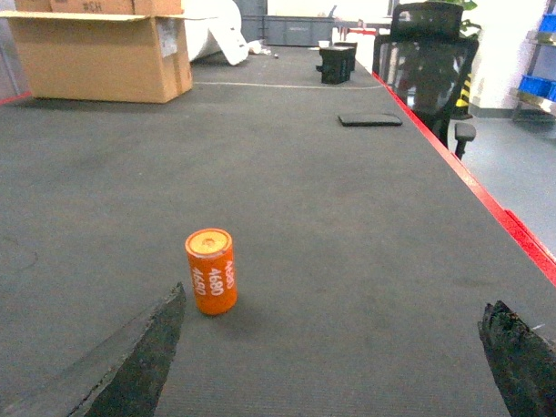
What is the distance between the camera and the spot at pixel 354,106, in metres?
~1.201 m
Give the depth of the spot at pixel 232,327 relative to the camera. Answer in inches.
~14.6 in
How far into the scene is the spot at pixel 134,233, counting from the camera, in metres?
~0.526 m
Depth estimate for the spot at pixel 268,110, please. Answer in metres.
~1.141 m
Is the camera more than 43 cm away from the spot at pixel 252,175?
yep
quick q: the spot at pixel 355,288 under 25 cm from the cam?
nope
